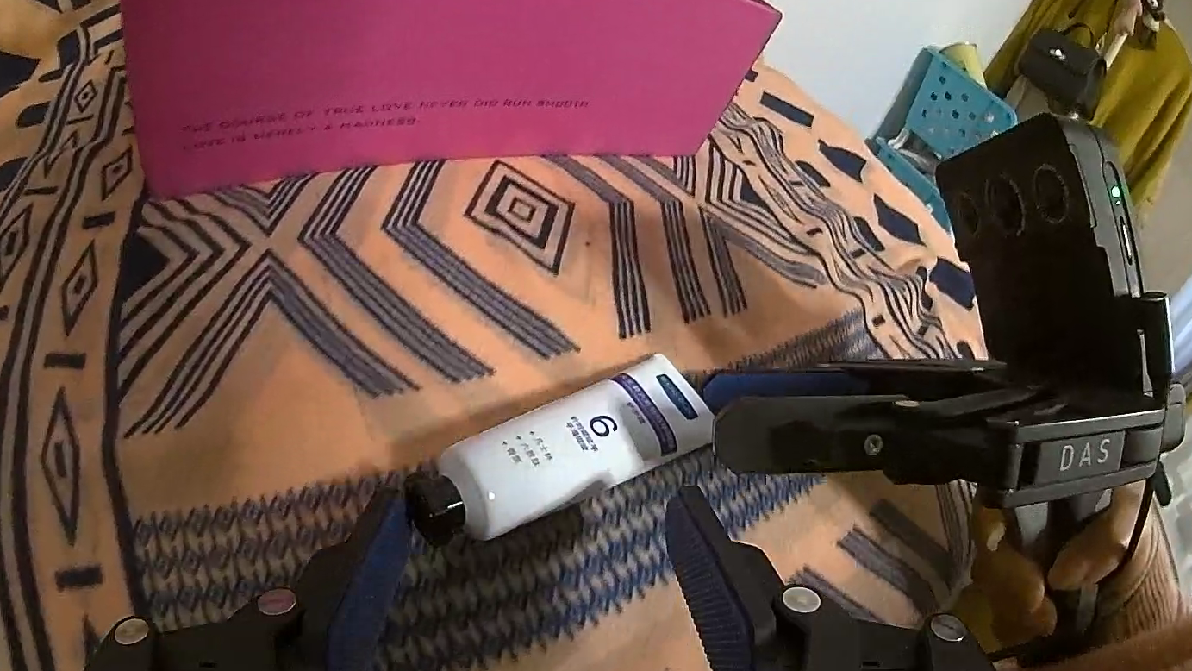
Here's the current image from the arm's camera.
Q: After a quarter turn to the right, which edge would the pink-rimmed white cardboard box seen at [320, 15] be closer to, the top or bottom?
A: top
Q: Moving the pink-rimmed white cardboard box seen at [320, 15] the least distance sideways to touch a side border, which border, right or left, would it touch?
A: left
